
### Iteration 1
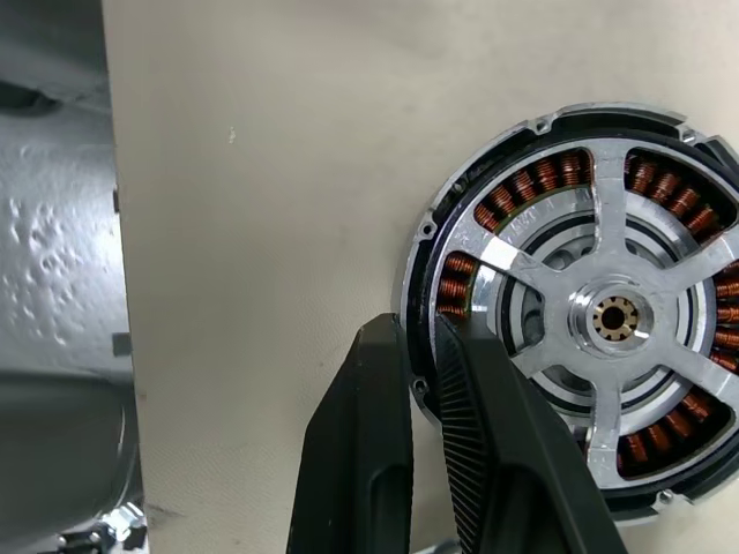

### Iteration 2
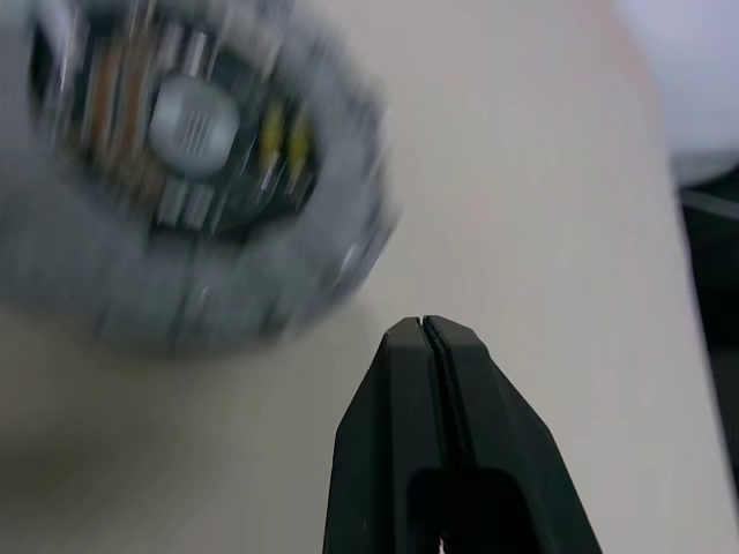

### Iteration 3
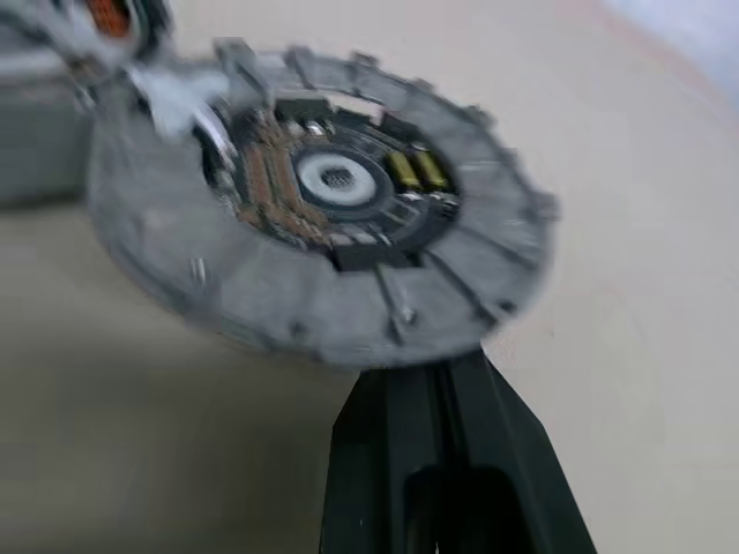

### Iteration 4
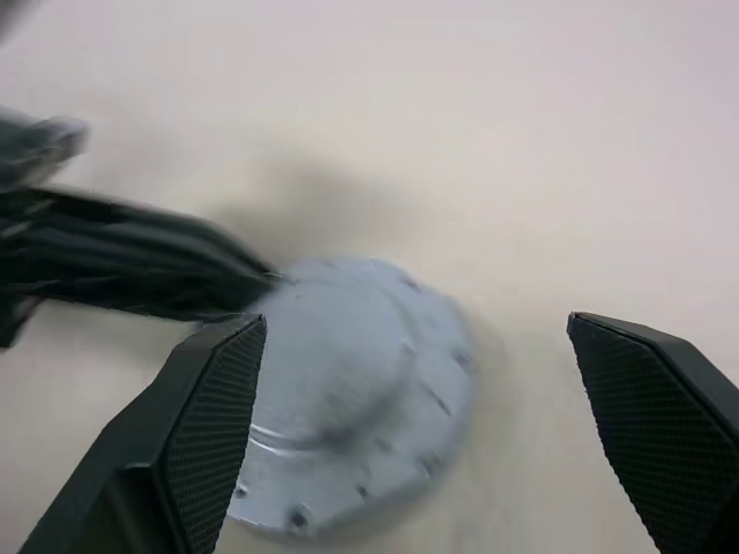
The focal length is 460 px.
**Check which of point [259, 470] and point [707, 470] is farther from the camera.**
Point [259, 470].

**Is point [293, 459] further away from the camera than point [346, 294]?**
No.

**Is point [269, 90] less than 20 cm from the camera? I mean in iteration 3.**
Yes.

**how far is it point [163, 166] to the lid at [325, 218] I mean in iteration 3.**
About 3.1 cm.

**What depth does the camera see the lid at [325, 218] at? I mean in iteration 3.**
About 9.4 cm.

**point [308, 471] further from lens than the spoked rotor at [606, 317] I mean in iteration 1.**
No.

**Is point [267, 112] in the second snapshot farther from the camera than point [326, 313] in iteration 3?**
Yes.

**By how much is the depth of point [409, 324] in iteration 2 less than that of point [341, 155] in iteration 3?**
2.1 cm.

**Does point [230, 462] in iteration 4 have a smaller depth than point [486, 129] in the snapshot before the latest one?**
Yes.

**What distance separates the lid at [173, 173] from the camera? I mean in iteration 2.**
About 9.7 cm.

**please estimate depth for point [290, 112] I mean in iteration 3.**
About 10.8 cm.

